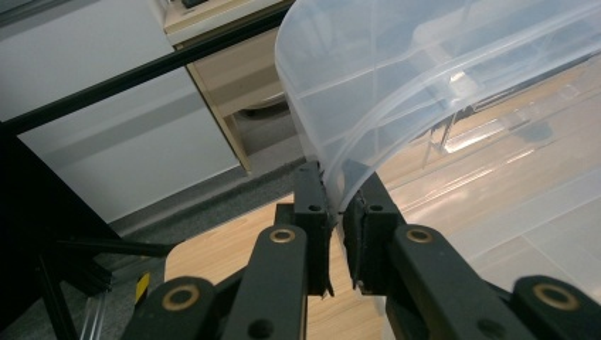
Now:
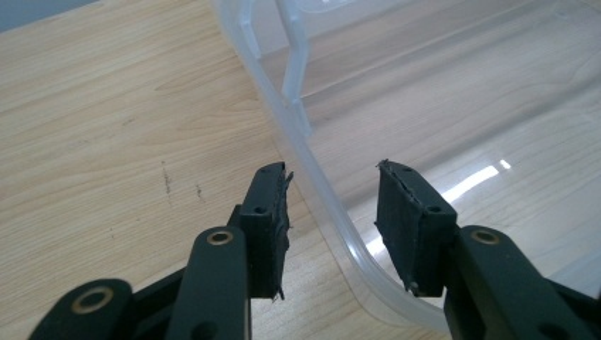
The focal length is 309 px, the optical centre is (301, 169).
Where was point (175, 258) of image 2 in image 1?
out of view
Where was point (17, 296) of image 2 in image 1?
out of view
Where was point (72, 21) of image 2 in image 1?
[226, 235]
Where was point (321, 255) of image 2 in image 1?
out of view
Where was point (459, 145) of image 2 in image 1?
out of view
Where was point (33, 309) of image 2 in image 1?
out of view
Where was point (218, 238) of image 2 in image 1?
on the gripper
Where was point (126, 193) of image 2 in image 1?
out of view
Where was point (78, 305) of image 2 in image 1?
on the gripper
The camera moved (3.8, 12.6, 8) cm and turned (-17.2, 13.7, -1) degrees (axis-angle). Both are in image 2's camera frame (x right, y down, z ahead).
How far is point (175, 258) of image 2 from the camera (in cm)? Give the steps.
Same point in image 1: out of view, so can't triangulate
Depth ≈ 19.5 cm
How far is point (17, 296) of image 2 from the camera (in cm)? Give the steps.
Same point in image 1: out of view, so can't triangulate
Depth ≈ 19.2 cm
